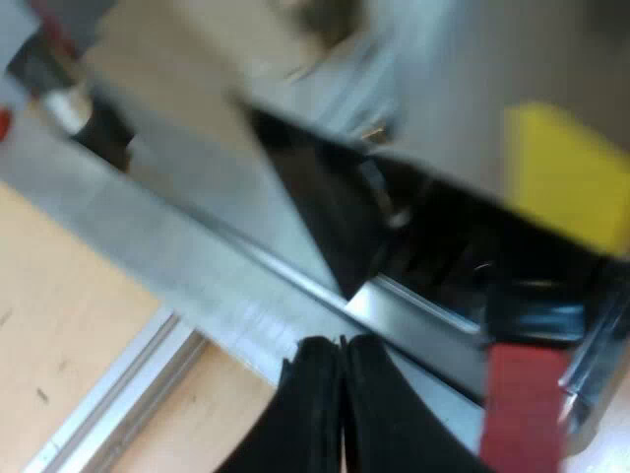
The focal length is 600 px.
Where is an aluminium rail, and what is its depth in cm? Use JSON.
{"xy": [118, 404], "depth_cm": 34.1}
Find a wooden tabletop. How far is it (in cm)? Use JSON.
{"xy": [59, 315], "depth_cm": 40.1}
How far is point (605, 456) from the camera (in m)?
0.309
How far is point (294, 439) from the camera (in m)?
0.080
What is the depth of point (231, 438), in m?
0.348
